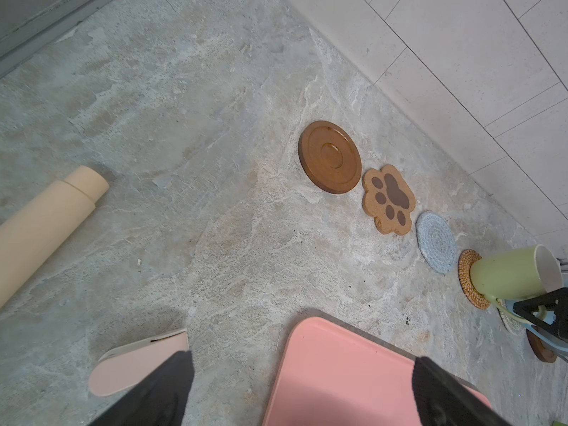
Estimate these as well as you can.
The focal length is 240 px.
Is the separation between the beige roll near (29,235) and the tool tip below 51cm? Answer yes or no. Yes
